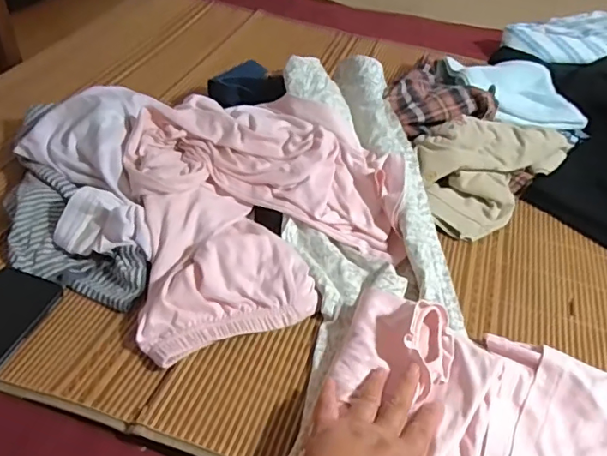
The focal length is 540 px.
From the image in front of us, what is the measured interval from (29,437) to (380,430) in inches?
12.08

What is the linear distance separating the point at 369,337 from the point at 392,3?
1153 mm

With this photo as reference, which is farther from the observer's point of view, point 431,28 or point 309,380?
point 431,28

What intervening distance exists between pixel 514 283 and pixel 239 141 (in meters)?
0.394

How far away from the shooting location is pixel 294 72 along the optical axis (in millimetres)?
759

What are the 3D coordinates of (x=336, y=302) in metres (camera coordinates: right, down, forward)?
(0.036, 0.081, 0.584)

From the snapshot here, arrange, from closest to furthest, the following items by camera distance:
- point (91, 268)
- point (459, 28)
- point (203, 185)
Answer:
1. point (91, 268)
2. point (203, 185)
3. point (459, 28)

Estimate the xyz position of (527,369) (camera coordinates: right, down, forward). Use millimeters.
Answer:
(225, 141, 537)

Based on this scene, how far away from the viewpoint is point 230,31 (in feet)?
3.606

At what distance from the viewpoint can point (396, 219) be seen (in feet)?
2.219

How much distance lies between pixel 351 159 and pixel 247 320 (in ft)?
0.892

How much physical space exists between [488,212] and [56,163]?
57.9 centimetres

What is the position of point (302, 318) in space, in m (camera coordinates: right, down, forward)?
(-0.001, 0.098, 0.581)

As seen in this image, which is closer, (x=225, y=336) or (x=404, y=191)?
(x=225, y=336)

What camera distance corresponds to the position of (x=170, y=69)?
39.46 inches

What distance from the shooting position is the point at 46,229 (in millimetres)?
625

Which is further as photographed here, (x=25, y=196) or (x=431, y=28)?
(x=431, y=28)

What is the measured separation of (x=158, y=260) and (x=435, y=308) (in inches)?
12.04

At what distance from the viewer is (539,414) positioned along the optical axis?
507mm

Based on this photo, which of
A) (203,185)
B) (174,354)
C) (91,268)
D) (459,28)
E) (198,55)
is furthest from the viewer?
(459,28)

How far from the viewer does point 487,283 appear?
0.654 m

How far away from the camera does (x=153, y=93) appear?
3.013 ft

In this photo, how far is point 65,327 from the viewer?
545mm
